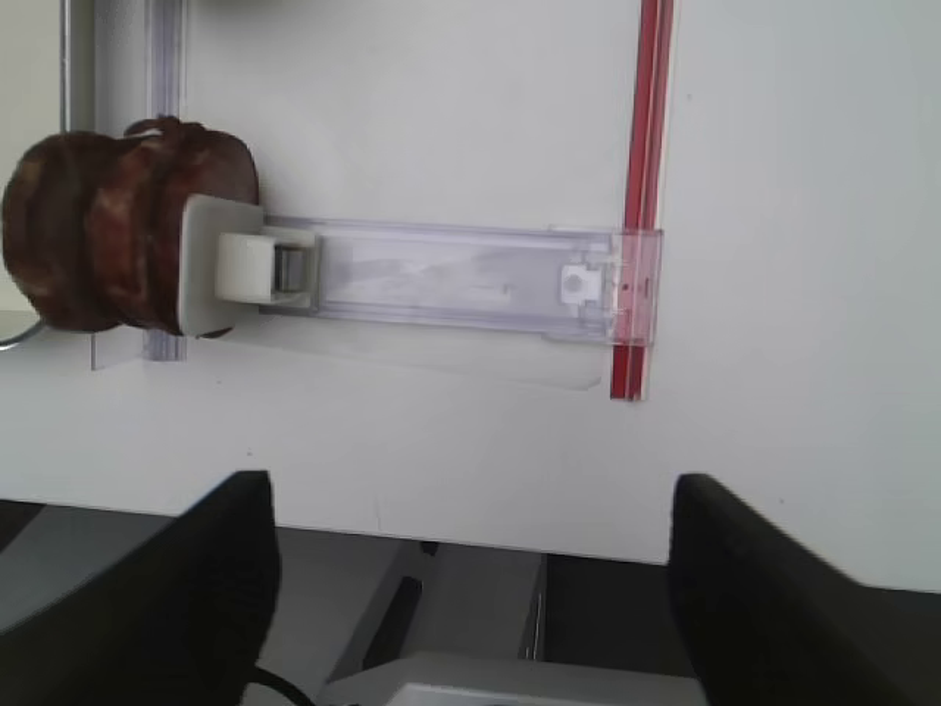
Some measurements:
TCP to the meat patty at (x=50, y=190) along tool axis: 9.3 centimeters
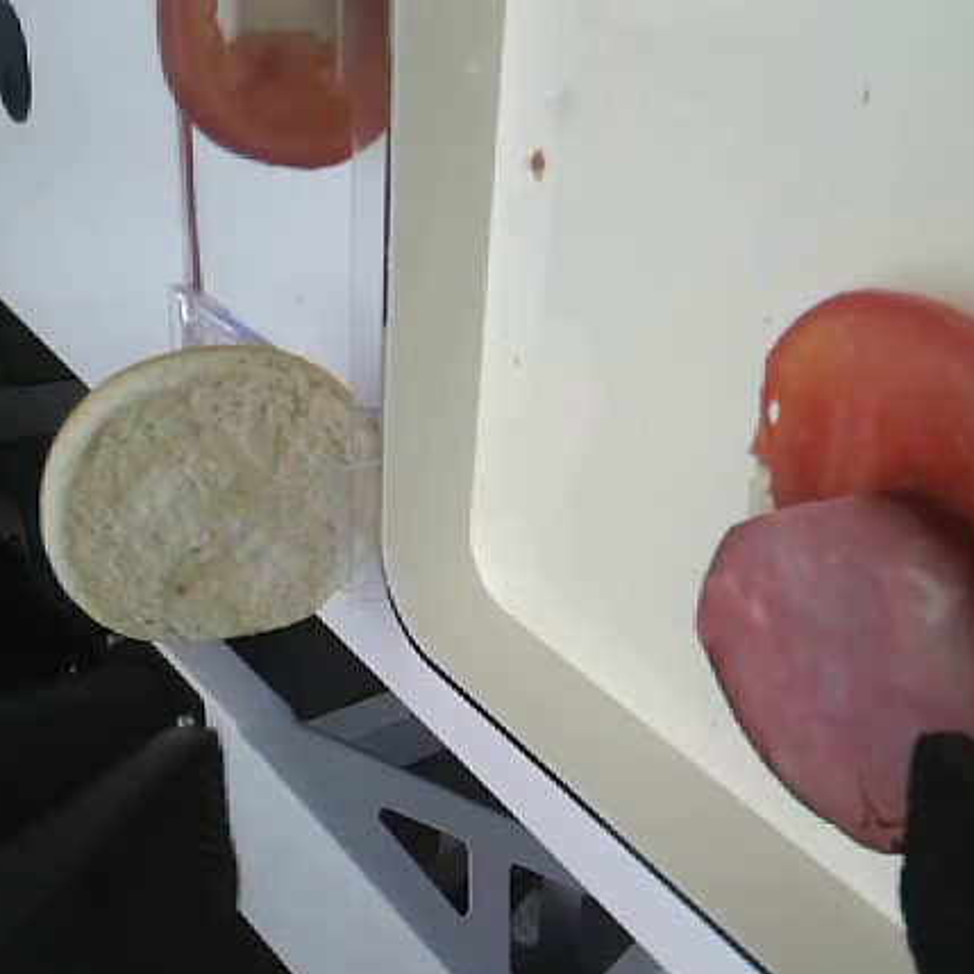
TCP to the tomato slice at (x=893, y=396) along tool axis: 6.1 centimeters
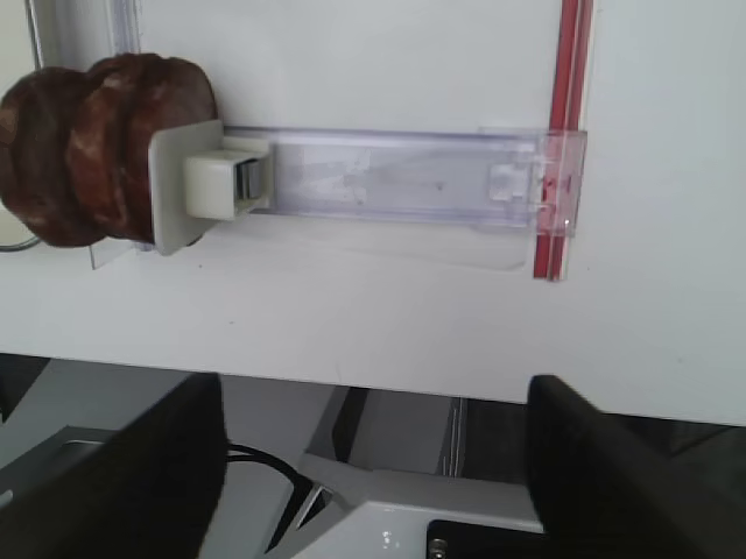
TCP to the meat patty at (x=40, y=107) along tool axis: 7.7 centimeters
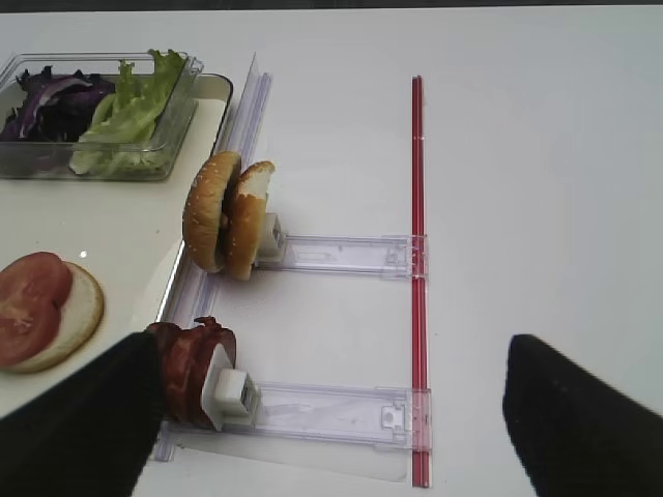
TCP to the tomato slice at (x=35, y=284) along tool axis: 24.1 centimeters
